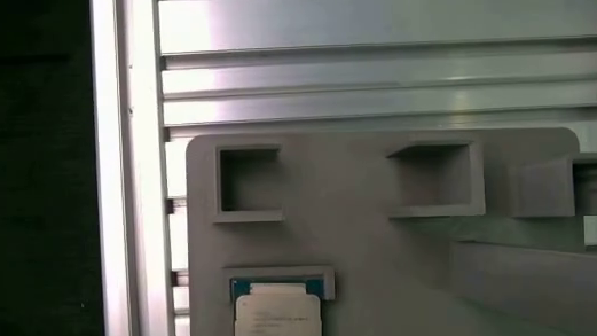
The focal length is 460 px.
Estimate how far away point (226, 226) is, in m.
0.246
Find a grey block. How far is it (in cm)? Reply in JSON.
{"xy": [549, 182], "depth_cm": 21.9}
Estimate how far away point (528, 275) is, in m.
0.183
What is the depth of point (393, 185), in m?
0.246
